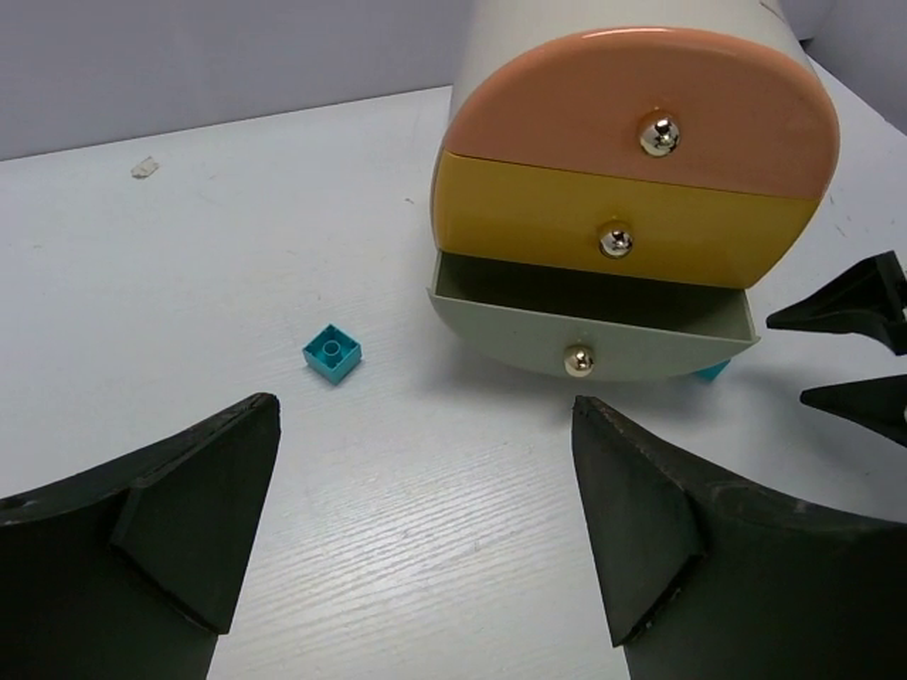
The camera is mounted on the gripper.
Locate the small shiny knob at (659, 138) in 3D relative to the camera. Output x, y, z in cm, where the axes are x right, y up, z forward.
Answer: [11.0, 10.5, 28.0]
